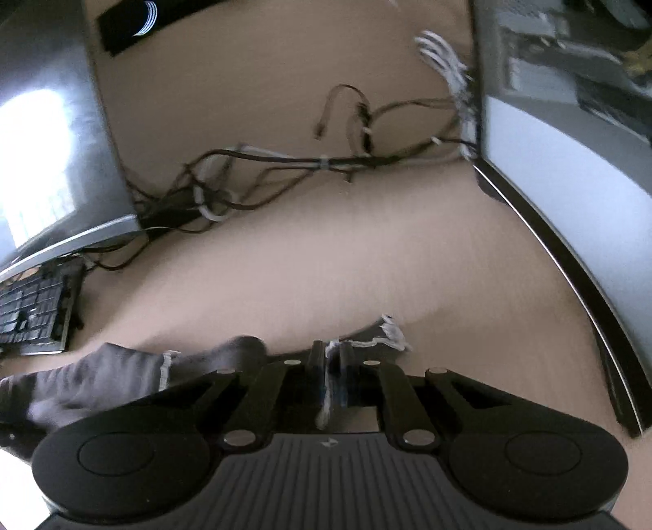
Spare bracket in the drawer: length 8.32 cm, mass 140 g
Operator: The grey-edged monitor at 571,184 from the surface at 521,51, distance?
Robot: about 11.3 cm
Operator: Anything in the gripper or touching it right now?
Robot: The jaws are right at a dark grey cloth with white edging, but it's not clear from this view whether they've closed on it.
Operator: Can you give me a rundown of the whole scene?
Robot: It's a light wood-tone desk with a screen on each side and a black keyboard at the left. A tangle of black and white cables runs between the screens. The black gripper comes in from the bottom, with a dark grey cloth by its jaws.
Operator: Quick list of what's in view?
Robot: Two screens, keyboard, tangled cables, dark grey cloth, black item with a pale curved logo, gripper
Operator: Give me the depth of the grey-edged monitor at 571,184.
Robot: about 15.0 cm
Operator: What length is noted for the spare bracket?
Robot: 8.32 cm
